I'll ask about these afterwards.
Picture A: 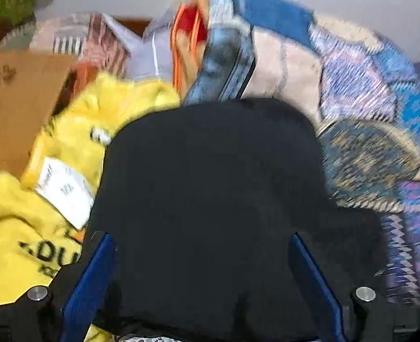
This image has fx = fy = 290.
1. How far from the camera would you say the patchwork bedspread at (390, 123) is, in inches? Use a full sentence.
From where the picture was taken, the patchwork bedspread at (390, 123) is about 15.8 inches away.
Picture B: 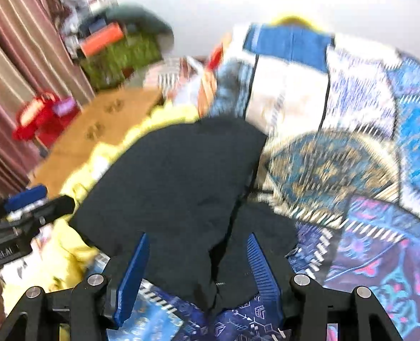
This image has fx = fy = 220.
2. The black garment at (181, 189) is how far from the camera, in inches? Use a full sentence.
The camera is separated from the black garment at (181, 189) by 10.2 inches.
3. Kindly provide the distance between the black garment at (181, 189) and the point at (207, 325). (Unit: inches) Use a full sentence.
The segment joining the black garment at (181, 189) and the point at (207, 325) has a length of 6.2 inches.
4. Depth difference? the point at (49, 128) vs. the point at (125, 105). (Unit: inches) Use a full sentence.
Along the viewing axis, the point at (49, 128) lies beyond the point at (125, 105) by 4.3 inches.
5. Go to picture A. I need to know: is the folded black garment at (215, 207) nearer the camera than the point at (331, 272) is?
No
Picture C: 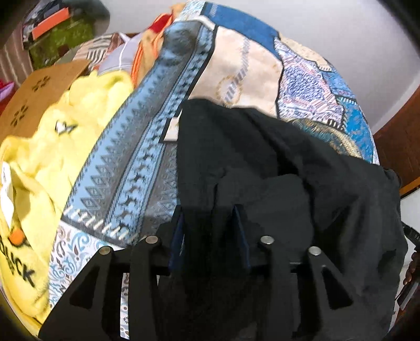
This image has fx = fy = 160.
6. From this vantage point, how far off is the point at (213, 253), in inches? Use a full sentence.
The distance from the camera to the point at (213, 253) is 4.3 inches.
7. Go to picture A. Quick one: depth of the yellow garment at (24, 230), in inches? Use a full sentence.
Along the camera's viewing axis, the yellow garment at (24, 230) is 8.8 inches out.
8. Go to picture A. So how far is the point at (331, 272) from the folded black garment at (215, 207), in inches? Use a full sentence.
The Euclidean distance from the point at (331, 272) to the folded black garment at (215, 207) measures 5.2 inches.
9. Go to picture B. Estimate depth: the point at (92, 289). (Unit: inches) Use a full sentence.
In camera coordinates, the point at (92, 289) has a depth of 2.6 inches.
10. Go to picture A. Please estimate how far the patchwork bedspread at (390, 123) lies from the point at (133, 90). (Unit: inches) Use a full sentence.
The point at (133, 90) lies at a distance from the patchwork bedspread at (390, 123) of about 16.6 inches.
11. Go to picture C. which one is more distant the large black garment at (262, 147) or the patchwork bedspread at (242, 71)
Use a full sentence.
From the camera's viewpoint, the farther of the large black garment at (262, 147) and the patchwork bedspread at (242, 71) is the patchwork bedspread.
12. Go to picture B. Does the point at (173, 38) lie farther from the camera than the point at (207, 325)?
Yes
